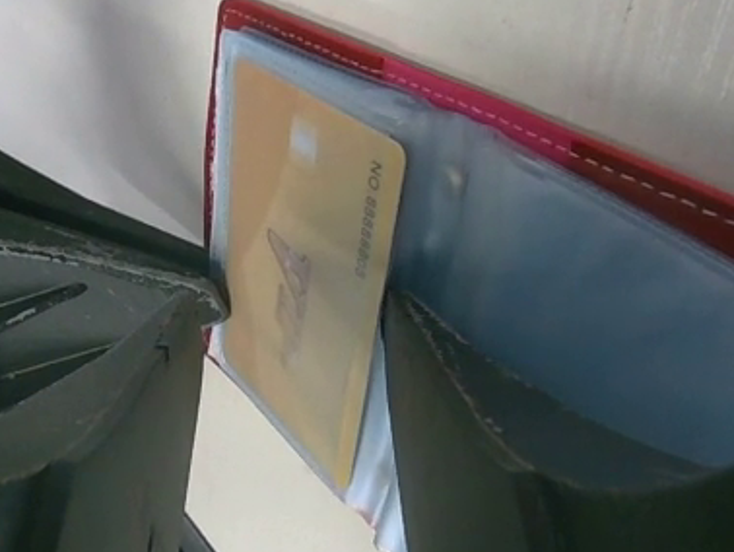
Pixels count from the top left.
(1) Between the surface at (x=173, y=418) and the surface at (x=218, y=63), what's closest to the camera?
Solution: The surface at (x=173, y=418)
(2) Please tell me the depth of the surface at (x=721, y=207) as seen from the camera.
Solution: About 0.10 m
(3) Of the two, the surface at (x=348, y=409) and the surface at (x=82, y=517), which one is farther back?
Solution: The surface at (x=348, y=409)
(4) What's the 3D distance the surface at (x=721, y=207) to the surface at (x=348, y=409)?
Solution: About 0.09 m
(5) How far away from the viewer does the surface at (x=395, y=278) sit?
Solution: About 0.15 m
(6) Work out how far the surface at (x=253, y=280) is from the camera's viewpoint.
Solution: About 0.18 m
